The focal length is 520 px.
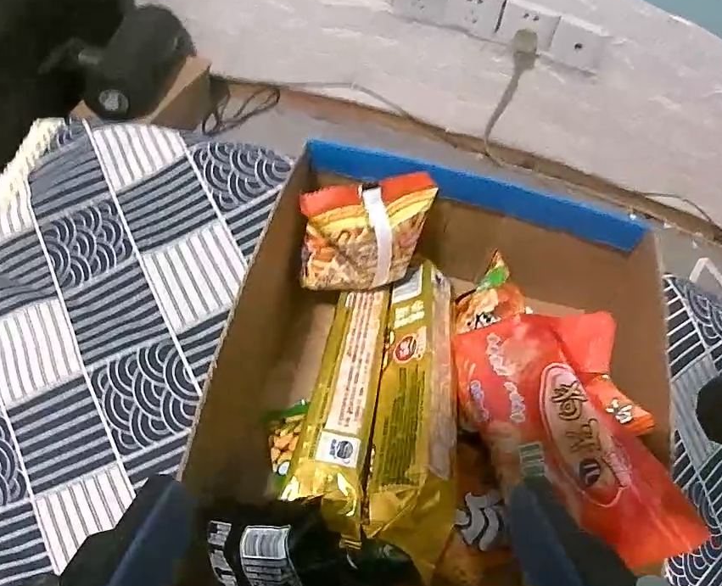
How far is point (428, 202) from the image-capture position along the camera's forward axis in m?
0.301

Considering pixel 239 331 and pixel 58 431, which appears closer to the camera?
pixel 239 331

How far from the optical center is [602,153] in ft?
2.872

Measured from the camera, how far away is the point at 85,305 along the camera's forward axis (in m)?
0.368

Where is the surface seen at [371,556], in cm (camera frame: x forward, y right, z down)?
(19.5, 0.5, 10.8)

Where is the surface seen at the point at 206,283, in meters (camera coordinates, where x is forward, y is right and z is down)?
(0.386, -0.117, -0.008)

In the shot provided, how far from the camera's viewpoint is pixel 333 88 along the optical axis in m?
0.944

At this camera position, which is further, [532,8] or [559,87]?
[559,87]

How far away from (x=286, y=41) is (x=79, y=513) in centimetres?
84.1

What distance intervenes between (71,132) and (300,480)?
40.3cm

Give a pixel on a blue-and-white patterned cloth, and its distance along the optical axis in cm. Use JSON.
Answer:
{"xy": [53, 348], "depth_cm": 34.7}

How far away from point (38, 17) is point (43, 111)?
174mm

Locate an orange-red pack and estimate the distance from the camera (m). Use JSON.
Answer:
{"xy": [570, 442], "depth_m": 0.228}

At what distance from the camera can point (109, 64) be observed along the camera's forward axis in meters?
0.741

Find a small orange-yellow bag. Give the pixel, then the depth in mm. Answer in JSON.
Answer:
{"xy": [362, 234], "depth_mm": 288}

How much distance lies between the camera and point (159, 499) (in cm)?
9.4

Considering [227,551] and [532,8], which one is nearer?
[227,551]

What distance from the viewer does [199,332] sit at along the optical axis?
36.8 cm

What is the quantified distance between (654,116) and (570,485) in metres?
0.784

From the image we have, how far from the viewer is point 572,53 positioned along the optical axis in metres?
0.727
